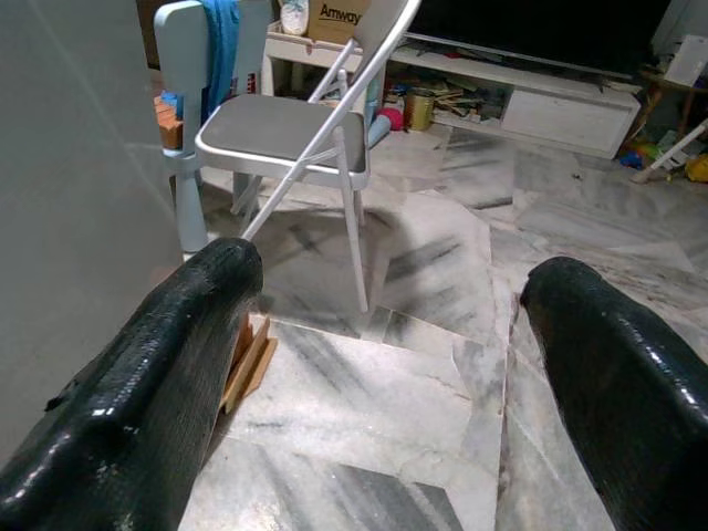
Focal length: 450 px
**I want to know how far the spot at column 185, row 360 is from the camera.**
67 mm

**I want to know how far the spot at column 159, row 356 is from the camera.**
63 mm

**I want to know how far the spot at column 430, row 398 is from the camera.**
1021 mm

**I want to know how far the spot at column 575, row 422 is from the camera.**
83 mm

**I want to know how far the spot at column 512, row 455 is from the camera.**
938 mm

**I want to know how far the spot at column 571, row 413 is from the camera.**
84 mm

